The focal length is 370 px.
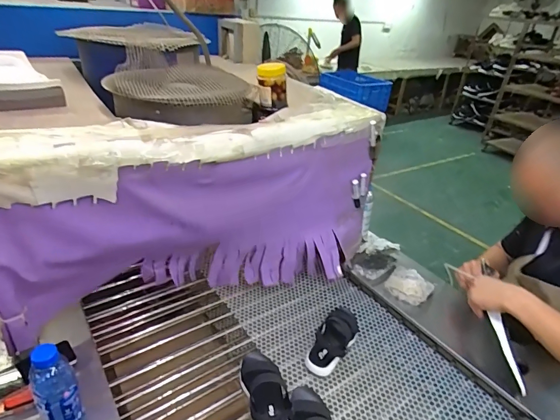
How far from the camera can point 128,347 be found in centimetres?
110.4

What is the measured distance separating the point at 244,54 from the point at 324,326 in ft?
4.371

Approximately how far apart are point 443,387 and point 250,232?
622mm

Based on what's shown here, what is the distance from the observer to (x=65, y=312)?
3.046ft

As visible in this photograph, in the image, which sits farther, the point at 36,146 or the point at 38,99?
the point at 38,99

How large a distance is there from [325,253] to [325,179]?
23.6cm

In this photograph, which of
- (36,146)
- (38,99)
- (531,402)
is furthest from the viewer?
(38,99)

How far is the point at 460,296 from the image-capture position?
1103mm

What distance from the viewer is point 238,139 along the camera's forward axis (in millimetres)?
825

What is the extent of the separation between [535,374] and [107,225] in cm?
103.9

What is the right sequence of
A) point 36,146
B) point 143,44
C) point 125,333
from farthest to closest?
point 143,44
point 125,333
point 36,146

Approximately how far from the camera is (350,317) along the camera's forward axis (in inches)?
40.27

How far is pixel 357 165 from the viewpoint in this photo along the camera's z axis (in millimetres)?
1082

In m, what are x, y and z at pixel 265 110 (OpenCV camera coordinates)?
(-0.040, -0.274, 1.019)

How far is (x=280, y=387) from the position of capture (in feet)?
2.634

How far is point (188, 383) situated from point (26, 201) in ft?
2.077

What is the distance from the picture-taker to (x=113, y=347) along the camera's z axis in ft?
3.575

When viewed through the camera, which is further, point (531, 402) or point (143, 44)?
point (143, 44)

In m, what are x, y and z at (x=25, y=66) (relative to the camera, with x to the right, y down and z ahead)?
(-0.769, -0.435, 1.116)

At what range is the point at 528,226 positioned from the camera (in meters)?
1.183

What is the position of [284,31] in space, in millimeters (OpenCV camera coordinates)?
(25, -1051, 2170)

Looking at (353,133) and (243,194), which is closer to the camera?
(243,194)

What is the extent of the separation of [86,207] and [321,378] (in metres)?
0.664
